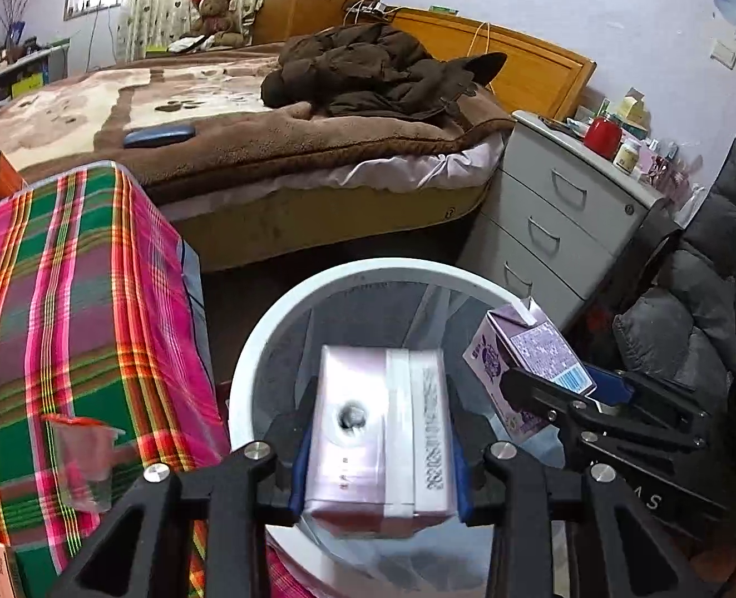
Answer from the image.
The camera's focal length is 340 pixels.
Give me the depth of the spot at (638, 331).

~36.2 centimetres

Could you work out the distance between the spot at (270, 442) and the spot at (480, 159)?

~79.7 centimetres

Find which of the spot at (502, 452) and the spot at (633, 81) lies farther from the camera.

the spot at (633, 81)

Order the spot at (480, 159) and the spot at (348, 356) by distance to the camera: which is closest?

the spot at (348, 356)

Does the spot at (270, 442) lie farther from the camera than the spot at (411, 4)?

nope

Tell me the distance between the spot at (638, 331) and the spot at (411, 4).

~184.4 centimetres

